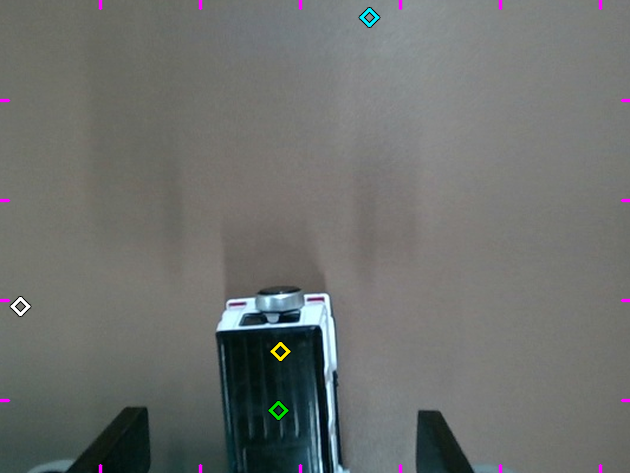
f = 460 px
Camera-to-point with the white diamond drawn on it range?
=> Depth: 0.233 metres.
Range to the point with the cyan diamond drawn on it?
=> It's about 0.223 metres away.
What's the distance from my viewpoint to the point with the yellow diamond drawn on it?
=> The point with the yellow diamond drawn on it sits about 0.174 metres away.
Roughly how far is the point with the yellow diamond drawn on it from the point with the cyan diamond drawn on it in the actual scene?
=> Approximately 0.162 metres.
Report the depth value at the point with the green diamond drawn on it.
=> 0.175 metres.
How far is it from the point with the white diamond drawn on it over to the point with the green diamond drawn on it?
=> Roughly 0.152 metres in a straight line.
